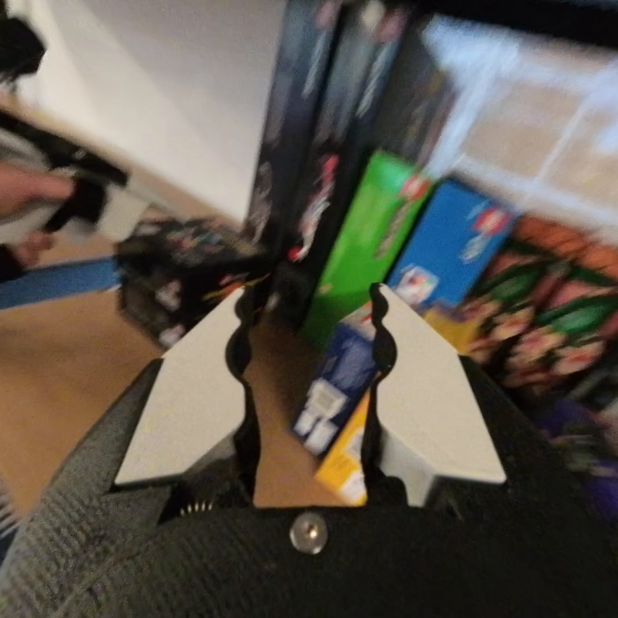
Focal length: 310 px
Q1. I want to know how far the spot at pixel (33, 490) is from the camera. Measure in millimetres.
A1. 212 millimeters

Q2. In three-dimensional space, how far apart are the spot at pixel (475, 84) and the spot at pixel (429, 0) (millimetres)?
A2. 147 millimeters

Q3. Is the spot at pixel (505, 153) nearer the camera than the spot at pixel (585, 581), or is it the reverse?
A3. the spot at pixel (585, 581)

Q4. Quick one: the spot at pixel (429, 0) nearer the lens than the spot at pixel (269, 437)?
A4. no

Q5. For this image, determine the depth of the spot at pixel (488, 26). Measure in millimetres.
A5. 486 millimeters

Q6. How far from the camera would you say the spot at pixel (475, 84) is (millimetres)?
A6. 525 millimeters

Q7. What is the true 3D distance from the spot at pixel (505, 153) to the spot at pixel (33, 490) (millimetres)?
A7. 714 millimeters

